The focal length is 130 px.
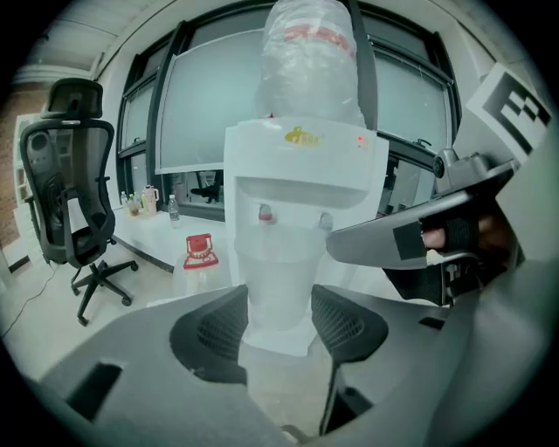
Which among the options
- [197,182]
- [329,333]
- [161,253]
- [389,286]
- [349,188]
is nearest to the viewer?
[329,333]

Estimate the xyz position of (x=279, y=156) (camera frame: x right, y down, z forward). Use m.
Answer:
(-0.002, -0.108, 0.206)

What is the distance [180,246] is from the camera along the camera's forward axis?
2.356ft

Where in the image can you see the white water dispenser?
(301, 166)

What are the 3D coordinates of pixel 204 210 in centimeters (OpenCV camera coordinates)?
(-62.5, -9.2, 100.8)

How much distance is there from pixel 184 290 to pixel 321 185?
489 mm

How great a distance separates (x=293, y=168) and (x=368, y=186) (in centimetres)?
13.0

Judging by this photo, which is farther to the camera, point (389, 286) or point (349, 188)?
point (389, 286)

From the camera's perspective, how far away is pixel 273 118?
188 mm

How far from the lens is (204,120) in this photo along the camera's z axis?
75.1 cm

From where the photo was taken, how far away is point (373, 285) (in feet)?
1.723

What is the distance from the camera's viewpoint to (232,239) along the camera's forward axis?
283 millimetres

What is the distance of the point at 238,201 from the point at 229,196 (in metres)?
0.022

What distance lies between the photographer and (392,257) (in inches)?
2.39

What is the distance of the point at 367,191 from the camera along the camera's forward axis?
201mm

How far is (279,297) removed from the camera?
8.3 cm

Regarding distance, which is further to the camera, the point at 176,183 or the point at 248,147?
the point at 176,183

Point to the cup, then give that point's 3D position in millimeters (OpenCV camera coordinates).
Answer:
(278, 278), at (-1, 35, 77)

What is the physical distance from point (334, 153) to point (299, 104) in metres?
0.142
